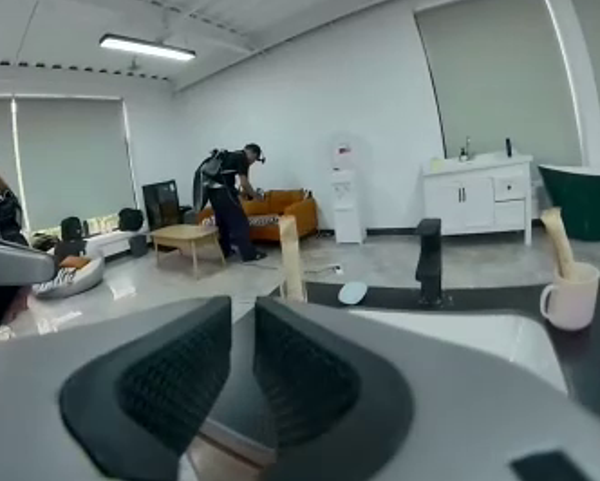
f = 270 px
depth reading for the surface at (118, 69) (m): 3.00
3D dist the surface at (178, 234) to the surface at (393, 40) (m): 3.39
the surface at (416, 4) range from camera (m): 2.29
the surface at (393, 40) depth value (m): 2.56
